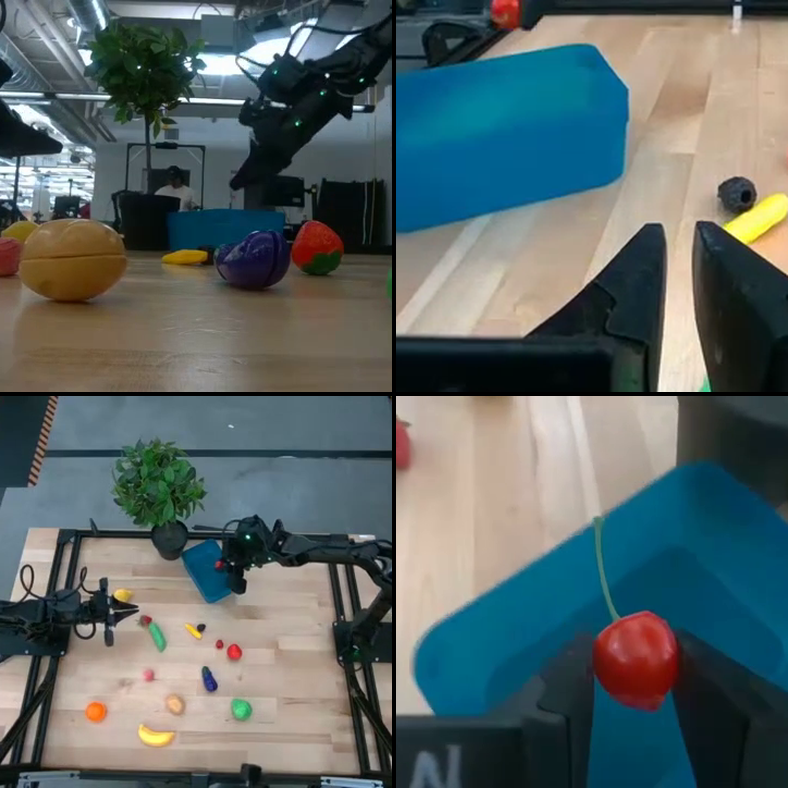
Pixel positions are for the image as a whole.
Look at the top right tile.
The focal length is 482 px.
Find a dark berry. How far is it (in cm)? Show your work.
Position in the image: (747, 204)
Opposite edges: (722, 202), (755, 185)
Span in the image = √((755 − 722)² + (202 − 185)²) = 37 px
Real span ≈ 2.3 cm
Depth = focal length × real span ÷ span in the image = 482 × 2.3 ÷ 37 = 30.0 cm
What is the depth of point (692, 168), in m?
0.358
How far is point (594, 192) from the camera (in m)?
0.342
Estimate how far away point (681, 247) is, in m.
0.289
